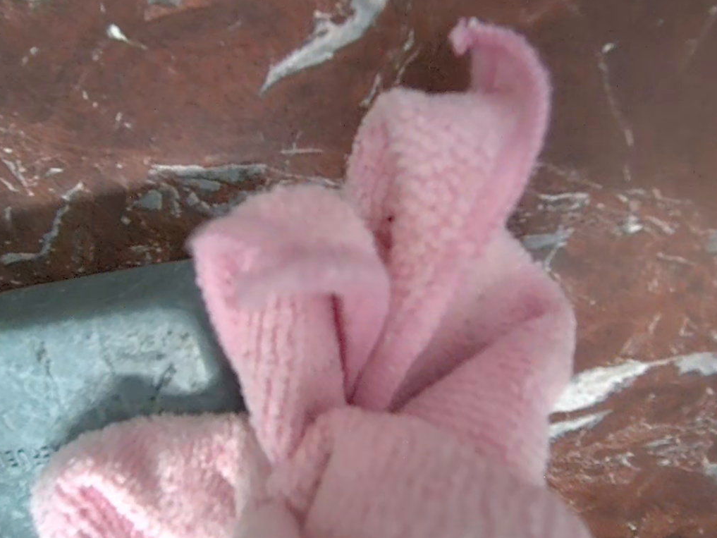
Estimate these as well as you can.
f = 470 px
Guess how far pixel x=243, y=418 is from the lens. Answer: approx. 9.5 cm
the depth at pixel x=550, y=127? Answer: approx. 10.8 cm
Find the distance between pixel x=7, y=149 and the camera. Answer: approx. 11.1 cm
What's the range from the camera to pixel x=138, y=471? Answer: approx. 9.2 cm
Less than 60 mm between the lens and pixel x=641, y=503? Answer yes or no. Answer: no
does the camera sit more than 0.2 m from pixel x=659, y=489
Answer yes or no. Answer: no
